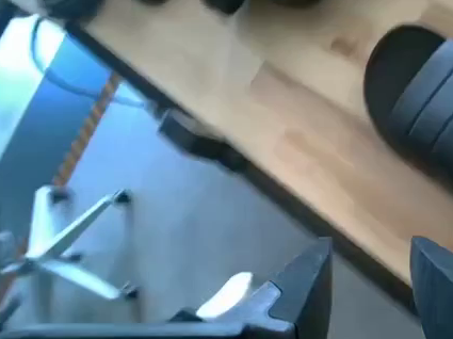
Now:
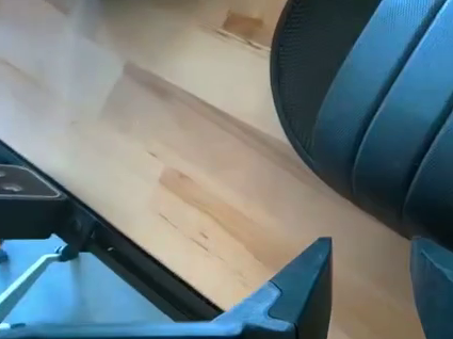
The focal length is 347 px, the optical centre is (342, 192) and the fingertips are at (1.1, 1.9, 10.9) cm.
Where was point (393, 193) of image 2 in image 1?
[424, 155]
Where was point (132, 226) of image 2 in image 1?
[263, 160]
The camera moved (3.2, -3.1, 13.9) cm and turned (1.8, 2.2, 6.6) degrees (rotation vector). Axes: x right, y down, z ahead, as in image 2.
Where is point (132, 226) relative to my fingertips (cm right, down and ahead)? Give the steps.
Same point in image 1: (263, 160)
Lens distortion: small
Without the rotation = (263, 160) rotated by (-1.8, -2.2, -6.6) degrees = (246, 181)
Disparity in x = 246 - 132 = 114 px
Pixels from centre = 246 - 342 = -96 px
Depth = (focal length · move right - pixels from centre · move ahead) / disparity = (347 · 3.2 - (-96) · 13.9) / 114 = (1110.4 - (-1334.4)) / 114 = 2444.8 / 114 = 21.4 cm
Right of the camera = (x - centre x) · depth / focal length = (132 - 342) · 21.4 / 347 = -13.0 cm
Down from the camera = (y - centre y) · depth / focal length = (226 - 192) · 21.4 / 347 = 2.1 cm
Offset = (right, down, depth) - fingertips = (-13.0, 2.1, 21.4) - (1.1, 1.9, 10.9) = (-14.1, 0.2, 10.5) cm
Between the fingers? no
